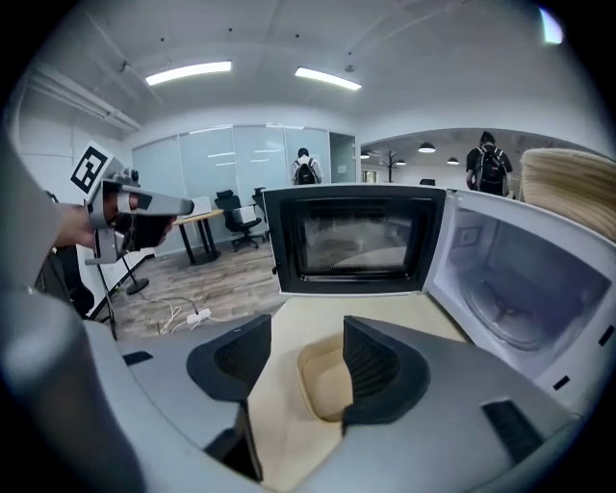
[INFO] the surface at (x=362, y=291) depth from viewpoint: 0.32 m.
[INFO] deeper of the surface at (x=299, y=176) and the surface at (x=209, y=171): The surface at (x=209, y=171).
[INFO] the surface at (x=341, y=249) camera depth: 0.30 m.
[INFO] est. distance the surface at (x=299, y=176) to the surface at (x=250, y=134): 1.82 m.
